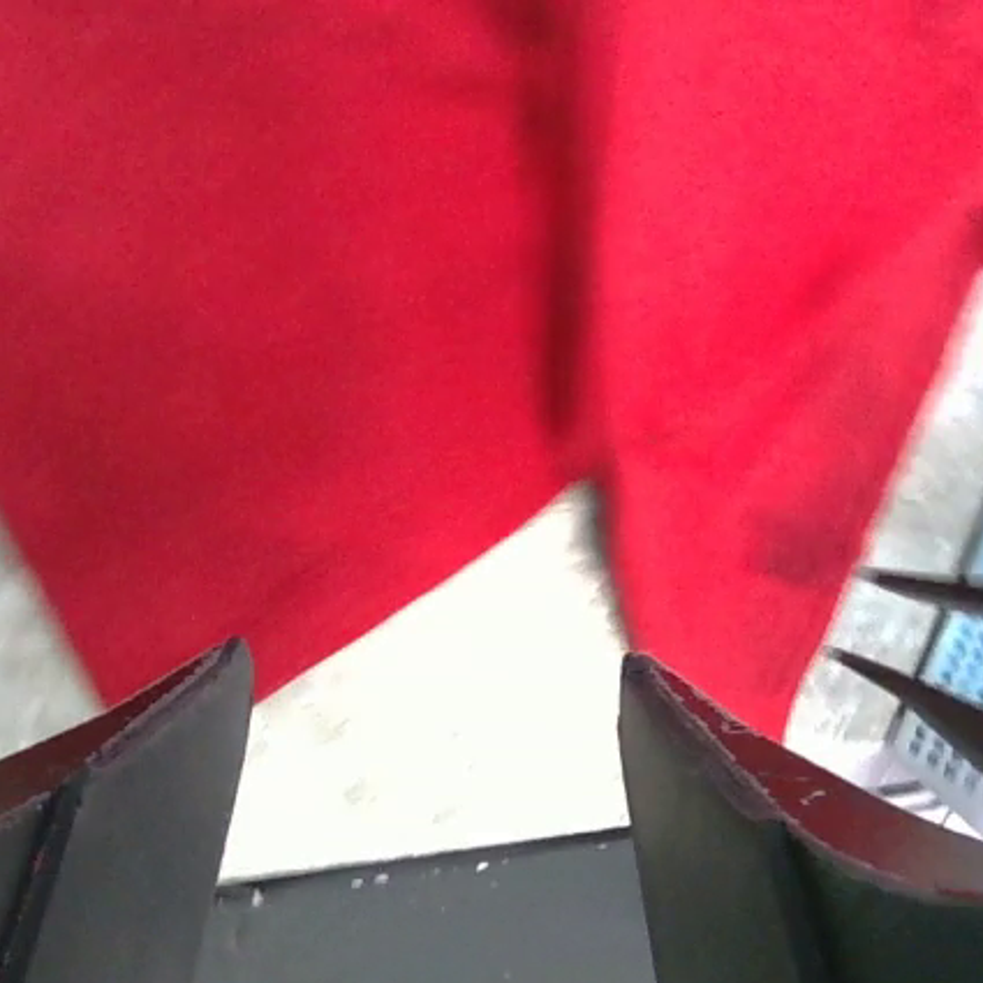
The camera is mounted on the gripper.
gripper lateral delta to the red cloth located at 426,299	7 mm to the left
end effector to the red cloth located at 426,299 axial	128 mm
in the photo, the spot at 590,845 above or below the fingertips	below
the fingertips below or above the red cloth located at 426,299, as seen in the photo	below
